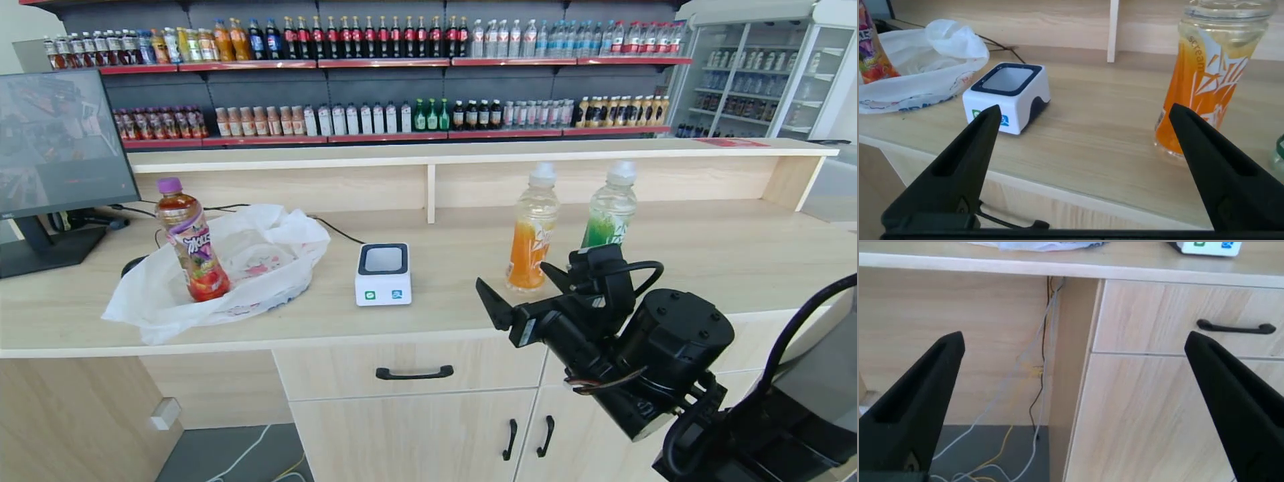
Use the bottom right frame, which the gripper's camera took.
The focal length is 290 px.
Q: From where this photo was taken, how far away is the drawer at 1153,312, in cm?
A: 46 centimetres, roughly.
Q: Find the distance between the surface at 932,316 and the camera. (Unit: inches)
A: 37 inches from the camera.
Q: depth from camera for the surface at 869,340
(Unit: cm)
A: About 98 centimetres from the camera.
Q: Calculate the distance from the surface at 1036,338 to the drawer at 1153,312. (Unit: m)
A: About 0.60 metres, straight-line.
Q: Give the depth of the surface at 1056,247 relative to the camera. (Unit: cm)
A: It's 42 centimetres away.
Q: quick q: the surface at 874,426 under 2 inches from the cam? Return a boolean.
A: false
